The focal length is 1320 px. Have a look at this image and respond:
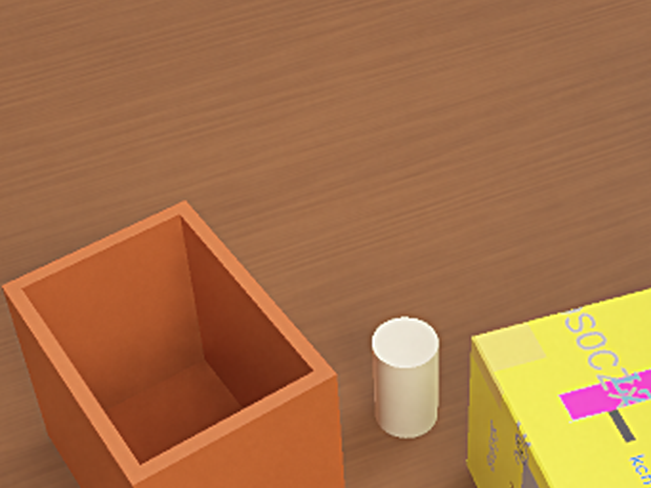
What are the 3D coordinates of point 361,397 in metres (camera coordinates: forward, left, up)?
(0.479, -0.013, -0.055)

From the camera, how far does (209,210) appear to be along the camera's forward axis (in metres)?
0.552

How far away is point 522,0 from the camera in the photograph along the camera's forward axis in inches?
25.45

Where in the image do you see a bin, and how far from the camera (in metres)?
(168, 384), 0.483 metres

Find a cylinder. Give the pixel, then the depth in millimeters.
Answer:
(405, 376), 442 millimeters

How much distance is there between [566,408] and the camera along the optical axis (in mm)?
387

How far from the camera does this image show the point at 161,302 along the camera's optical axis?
459mm

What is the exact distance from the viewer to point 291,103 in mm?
599

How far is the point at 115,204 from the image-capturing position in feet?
1.827

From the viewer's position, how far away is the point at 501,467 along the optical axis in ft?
1.357

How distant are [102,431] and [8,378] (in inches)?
5.06

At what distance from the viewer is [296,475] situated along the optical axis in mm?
407

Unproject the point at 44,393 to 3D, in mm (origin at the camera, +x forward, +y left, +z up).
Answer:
(437, 92, -49)
